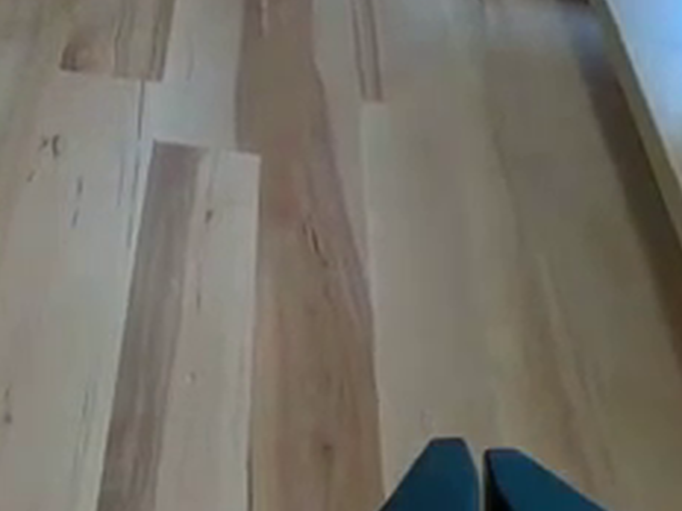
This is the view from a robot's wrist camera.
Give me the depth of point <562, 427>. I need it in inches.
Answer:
13.2 in
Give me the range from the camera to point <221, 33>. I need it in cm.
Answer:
46.9 cm
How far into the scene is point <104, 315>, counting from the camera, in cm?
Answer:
33.6 cm
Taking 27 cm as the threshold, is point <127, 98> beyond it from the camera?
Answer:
yep
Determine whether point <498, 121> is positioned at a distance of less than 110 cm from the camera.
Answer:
yep
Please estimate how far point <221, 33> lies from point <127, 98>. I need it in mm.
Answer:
70 mm
